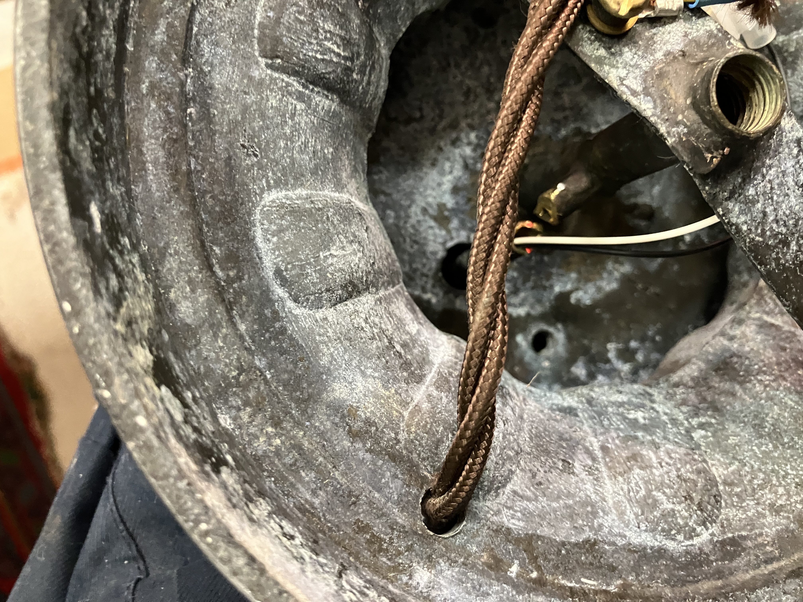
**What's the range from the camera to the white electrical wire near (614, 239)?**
16.5 cm.

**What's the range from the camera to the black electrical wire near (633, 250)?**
17.2 cm.

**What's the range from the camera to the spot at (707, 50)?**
11.1 cm.

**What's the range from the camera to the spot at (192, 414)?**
10.4 cm.

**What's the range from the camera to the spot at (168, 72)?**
10.7 cm.

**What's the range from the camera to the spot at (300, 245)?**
11.6 cm.

